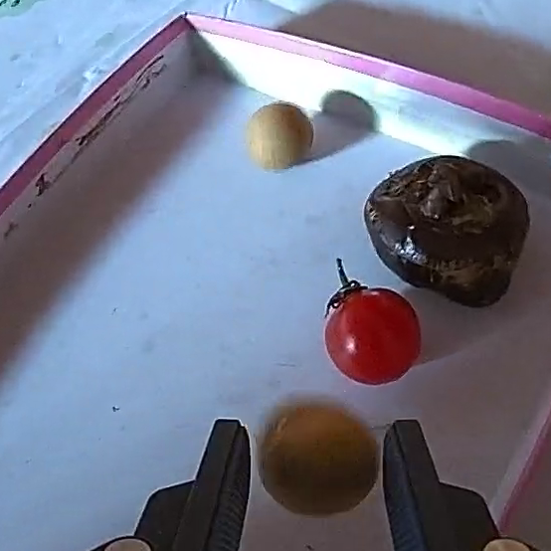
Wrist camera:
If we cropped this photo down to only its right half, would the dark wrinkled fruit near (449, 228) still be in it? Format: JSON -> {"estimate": "yes"}
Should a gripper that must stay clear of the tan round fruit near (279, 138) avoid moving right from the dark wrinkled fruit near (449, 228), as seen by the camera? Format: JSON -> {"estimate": "no"}
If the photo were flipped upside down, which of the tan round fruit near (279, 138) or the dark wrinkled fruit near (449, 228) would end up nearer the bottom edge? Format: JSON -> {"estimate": "the tan round fruit"}
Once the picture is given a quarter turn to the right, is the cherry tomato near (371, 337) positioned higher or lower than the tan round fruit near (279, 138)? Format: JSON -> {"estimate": "lower"}
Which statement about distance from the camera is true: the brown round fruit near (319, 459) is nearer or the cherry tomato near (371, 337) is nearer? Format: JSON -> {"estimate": "the brown round fruit is nearer"}
